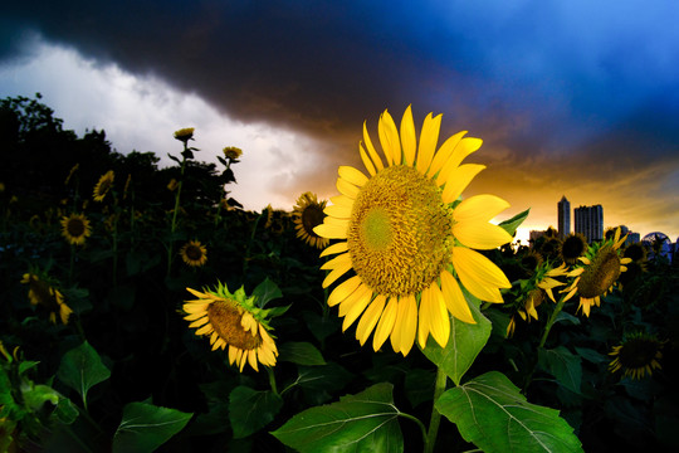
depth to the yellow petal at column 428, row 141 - 45.8 cm
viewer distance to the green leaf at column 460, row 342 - 43.0 cm
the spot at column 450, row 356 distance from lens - 42.9 cm
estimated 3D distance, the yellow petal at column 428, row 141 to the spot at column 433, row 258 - 11.6 cm
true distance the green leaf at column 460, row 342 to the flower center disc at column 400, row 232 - 12.3 cm
